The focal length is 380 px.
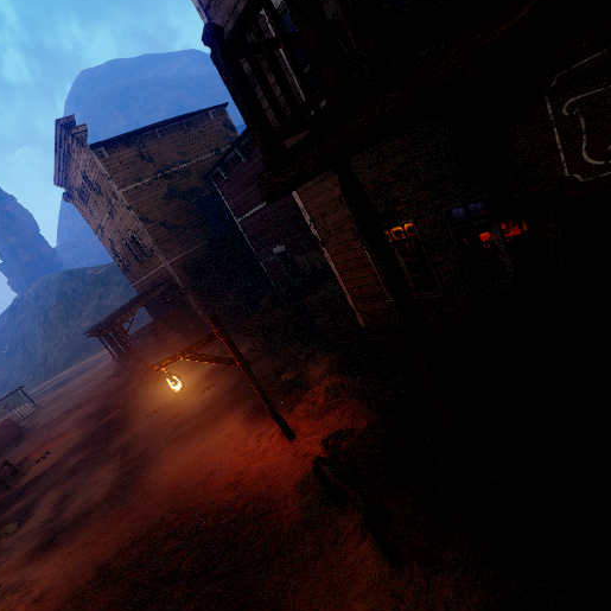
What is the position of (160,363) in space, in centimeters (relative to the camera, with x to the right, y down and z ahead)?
(-296, 123, 793)

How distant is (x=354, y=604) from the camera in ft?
14.6

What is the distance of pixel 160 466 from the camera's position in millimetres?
10952

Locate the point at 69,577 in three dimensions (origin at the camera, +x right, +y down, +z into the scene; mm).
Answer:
(-5205, 6033, 8293)

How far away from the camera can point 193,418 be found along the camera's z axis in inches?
514

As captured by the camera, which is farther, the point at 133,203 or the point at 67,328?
the point at 67,328

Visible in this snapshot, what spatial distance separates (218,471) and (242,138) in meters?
10.4

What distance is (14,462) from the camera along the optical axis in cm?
2056

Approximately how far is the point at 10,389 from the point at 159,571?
74289 mm

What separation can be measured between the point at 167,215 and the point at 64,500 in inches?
557

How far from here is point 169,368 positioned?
19.6 meters

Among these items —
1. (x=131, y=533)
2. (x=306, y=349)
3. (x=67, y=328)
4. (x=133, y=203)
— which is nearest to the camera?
(x=131, y=533)

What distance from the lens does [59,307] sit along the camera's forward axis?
6362 centimetres

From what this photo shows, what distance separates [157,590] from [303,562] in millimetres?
3033

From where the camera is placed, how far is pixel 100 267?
65.8m

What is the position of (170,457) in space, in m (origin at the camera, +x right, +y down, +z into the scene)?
(-4.00, 4.55, 11.23)

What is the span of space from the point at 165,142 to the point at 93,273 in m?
50.9

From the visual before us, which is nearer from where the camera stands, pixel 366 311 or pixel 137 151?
pixel 366 311

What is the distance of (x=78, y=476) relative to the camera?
44.8 ft

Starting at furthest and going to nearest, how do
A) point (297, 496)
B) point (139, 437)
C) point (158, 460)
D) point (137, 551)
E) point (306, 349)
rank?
point (139, 437) → point (306, 349) → point (158, 460) → point (137, 551) → point (297, 496)

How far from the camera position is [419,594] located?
13.7ft

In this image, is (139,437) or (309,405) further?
(139,437)

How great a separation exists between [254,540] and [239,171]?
41.2 feet
